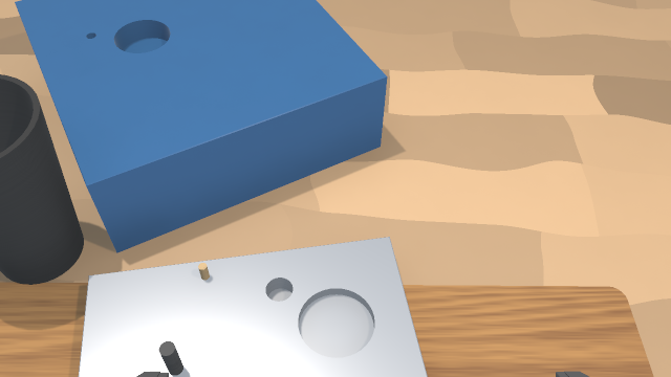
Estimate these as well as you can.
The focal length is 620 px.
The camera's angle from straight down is 40°.
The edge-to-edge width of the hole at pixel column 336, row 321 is 4.0 cm.
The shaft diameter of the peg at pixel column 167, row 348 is 0.7 cm.
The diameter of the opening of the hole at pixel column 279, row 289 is 1.5 cm.
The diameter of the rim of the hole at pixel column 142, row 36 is 3.6 cm.
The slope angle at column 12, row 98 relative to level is 84°.
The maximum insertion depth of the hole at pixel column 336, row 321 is 0.7 cm.
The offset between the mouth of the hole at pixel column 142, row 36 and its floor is 1.5 cm.
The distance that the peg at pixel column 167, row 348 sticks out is 2.2 cm.
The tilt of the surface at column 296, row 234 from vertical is 90°.
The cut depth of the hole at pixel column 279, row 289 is 1.2 cm.
